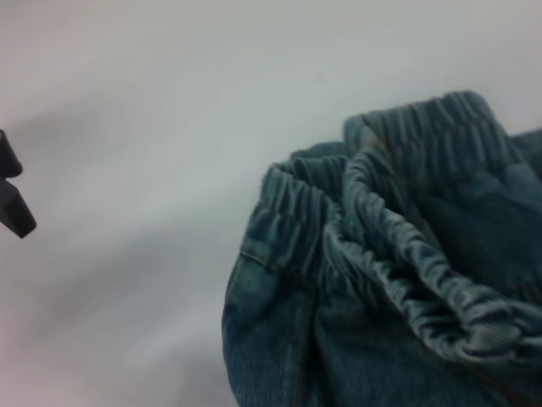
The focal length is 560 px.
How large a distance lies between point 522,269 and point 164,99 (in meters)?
0.259

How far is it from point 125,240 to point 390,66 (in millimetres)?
200

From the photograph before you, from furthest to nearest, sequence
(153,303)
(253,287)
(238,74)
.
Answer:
1. (238,74)
2. (153,303)
3. (253,287)

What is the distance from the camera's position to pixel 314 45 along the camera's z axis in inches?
15.58

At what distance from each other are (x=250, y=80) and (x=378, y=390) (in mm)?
236

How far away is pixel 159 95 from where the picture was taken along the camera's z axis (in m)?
0.404

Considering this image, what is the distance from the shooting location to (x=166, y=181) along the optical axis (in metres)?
0.355

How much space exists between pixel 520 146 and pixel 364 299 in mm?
130

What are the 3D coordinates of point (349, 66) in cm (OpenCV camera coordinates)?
(5.2, -9.1, 37.6)

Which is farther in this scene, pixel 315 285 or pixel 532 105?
pixel 532 105

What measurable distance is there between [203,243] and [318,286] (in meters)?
0.091

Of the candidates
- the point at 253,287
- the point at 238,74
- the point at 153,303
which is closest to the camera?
the point at 253,287

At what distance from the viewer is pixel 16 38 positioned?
1.597 ft

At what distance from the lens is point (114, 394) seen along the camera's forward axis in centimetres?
28.2

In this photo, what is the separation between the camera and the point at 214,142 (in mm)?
365

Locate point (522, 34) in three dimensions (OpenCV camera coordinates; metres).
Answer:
(0.159, -0.106, 0.356)

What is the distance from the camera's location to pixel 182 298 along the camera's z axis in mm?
304

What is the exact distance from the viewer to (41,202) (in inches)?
14.58

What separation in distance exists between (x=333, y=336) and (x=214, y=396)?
6.8 centimetres

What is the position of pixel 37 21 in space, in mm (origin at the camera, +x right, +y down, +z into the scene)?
(-200, -156, 495)

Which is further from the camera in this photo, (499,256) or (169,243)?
(169,243)

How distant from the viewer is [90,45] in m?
0.457

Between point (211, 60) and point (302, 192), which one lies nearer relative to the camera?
point (302, 192)
